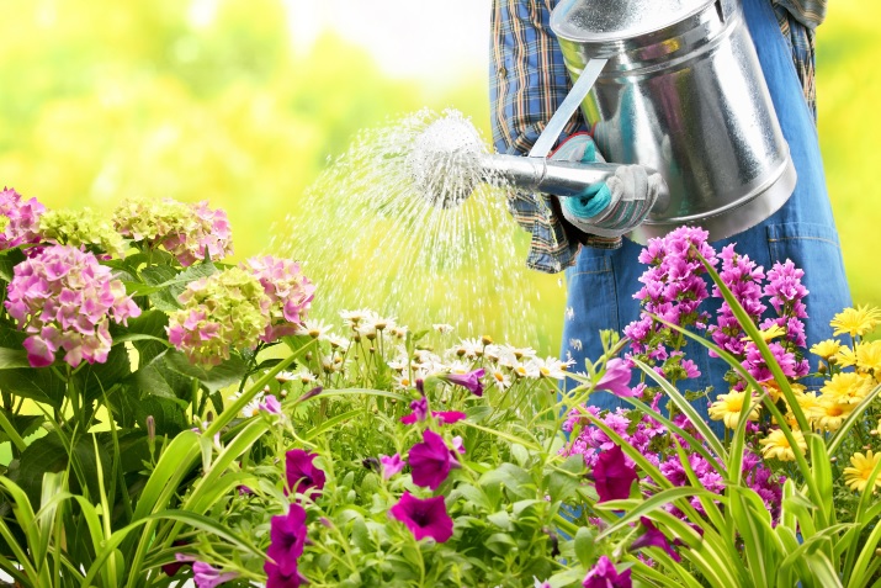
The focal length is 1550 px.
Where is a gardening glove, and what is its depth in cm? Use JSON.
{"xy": [608, 196], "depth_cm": 207.5}
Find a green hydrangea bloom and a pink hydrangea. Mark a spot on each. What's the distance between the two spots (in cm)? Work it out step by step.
Green hydrangea bloom: at (219, 316), depth: about 151.6 cm
Pink hydrangea: at (67, 306), depth: about 147.4 cm
Gap across the image: about 13.9 cm
Depth gap = 151.6 - 147.4 = 4.2 cm
Total distance = sqrt(gap across the image^2 + depth gap^2) = sqrt(13.9^2 + 4.2^2) = 14.5 cm
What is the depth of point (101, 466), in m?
1.57
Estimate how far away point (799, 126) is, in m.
2.35
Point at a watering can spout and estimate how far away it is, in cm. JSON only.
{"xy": [555, 176], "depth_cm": 196.7}
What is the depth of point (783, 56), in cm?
236.5
